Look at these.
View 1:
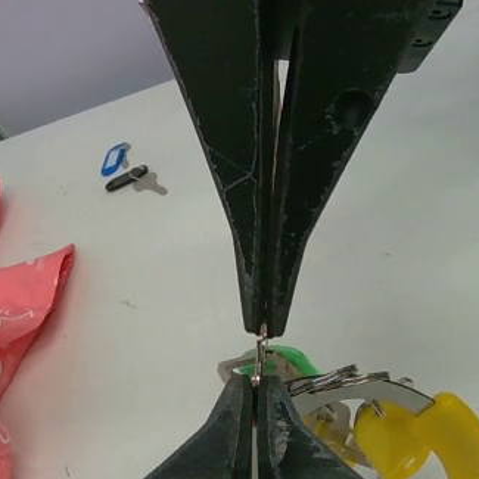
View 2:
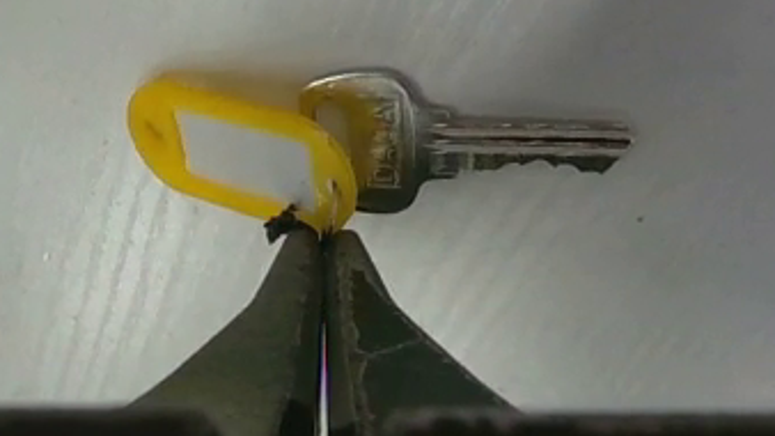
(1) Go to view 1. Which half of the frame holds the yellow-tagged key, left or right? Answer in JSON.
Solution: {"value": "right"}
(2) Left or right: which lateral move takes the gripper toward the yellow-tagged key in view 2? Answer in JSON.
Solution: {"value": "left"}
